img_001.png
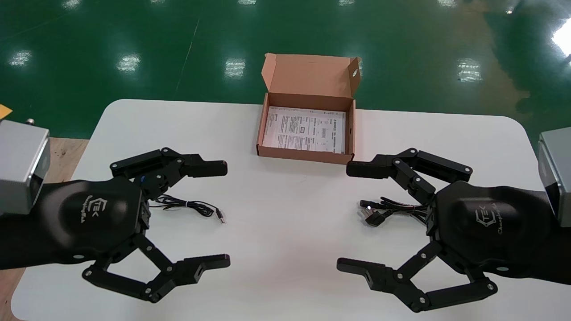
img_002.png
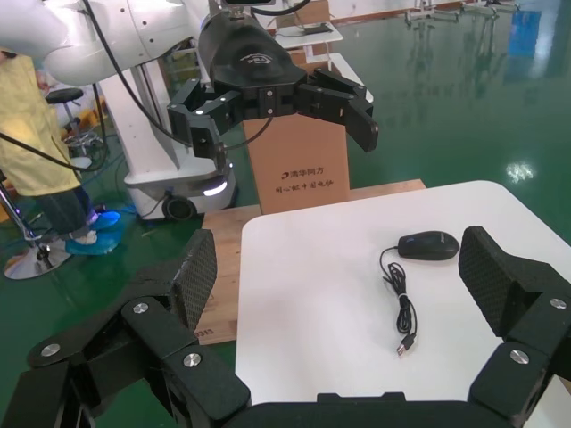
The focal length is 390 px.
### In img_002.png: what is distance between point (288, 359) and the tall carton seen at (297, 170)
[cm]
109.6

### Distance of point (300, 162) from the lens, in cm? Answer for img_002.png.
154.1

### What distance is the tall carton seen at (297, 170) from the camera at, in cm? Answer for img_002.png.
156.3

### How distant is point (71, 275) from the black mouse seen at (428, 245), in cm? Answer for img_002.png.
213.8

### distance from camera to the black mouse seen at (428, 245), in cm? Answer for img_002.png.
65.7

